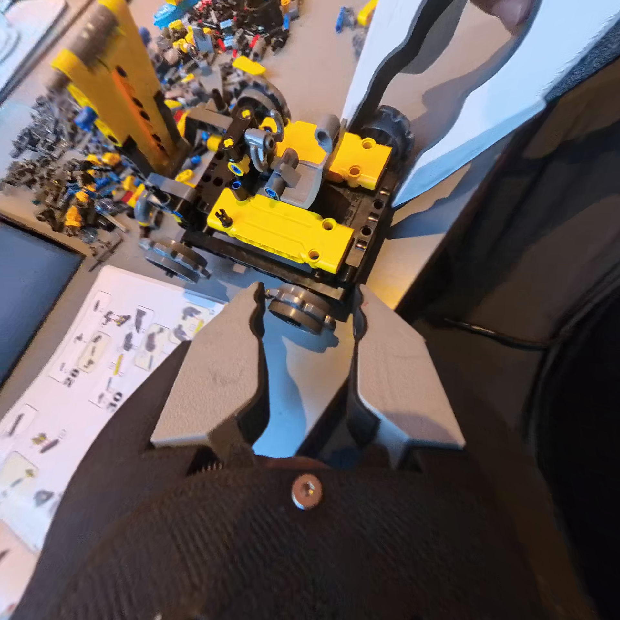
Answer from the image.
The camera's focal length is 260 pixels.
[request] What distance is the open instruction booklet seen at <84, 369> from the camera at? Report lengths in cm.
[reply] 18.9 cm
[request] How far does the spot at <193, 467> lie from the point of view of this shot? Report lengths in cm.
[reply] 5.8 cm
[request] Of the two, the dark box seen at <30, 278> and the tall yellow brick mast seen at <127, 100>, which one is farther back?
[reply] the dark box
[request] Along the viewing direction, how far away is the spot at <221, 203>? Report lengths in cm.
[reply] 13.3 cm
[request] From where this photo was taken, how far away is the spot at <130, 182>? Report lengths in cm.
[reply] 22.8 cm
